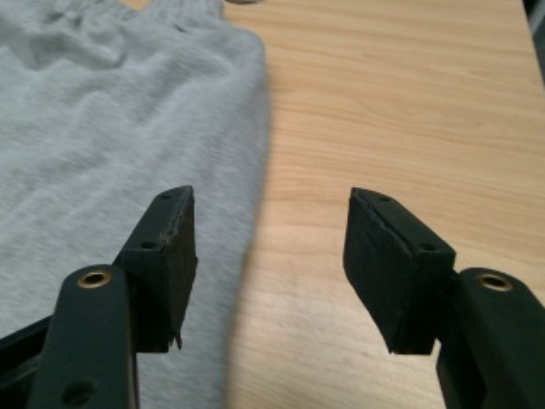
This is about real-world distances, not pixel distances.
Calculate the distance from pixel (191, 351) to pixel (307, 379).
around 4.5 cm

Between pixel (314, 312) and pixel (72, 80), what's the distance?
around 22.7 cm

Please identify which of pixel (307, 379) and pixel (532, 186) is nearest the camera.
pixel (307, 379)

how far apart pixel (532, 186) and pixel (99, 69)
around 28.2 cm

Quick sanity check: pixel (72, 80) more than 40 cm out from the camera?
no

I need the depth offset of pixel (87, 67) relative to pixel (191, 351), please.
around 12.1 cm

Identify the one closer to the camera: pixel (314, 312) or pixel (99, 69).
pixel (314, 312)

